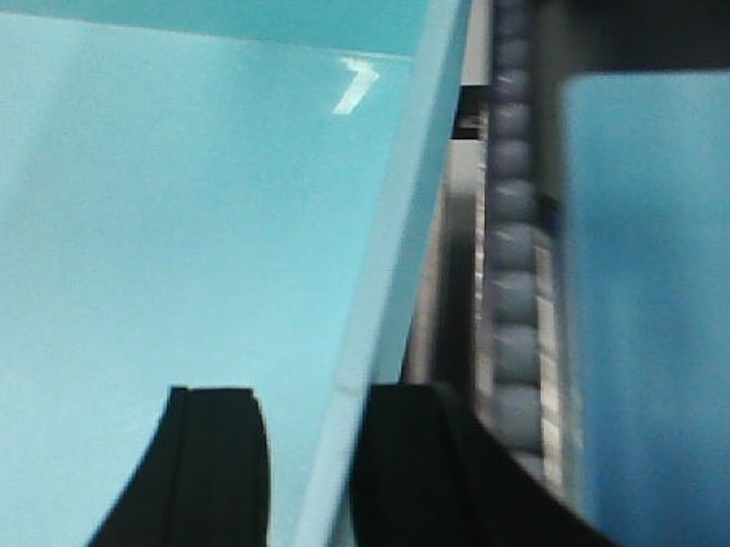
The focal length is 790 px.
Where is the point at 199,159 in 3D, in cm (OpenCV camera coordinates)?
(-4.6, -3.2, 21.9)

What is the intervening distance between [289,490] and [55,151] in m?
0.119

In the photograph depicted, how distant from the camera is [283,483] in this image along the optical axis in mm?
229

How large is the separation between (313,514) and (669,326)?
327mm

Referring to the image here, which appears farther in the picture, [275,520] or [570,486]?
[570,486]

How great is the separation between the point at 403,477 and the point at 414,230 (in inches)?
2.43

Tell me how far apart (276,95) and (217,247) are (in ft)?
0.155

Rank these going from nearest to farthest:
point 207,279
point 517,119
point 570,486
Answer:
point 207,279 < point 570,486 < point 517,119

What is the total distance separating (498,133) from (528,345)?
159 millimetres

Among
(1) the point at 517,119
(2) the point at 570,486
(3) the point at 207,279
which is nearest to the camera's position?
(3) the point at 207,279

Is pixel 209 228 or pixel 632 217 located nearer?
pixel 209 228

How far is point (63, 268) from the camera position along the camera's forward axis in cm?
21.6

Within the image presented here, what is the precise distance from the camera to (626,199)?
0.430 metres

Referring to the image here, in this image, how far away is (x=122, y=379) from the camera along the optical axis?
21.1 centimetres

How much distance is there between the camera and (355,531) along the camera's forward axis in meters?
0.101

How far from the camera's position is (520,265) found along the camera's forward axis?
0.434 metres

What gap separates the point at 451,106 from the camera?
0.171 metres

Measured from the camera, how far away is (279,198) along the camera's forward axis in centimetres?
21.7

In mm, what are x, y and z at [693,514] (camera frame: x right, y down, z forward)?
(135, 99, 350)

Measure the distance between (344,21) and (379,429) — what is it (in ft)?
0.474

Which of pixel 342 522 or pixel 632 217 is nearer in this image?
pixel 342 522

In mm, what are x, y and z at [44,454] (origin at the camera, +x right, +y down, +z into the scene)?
(-84, 48, 207)

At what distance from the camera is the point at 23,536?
0.204 m
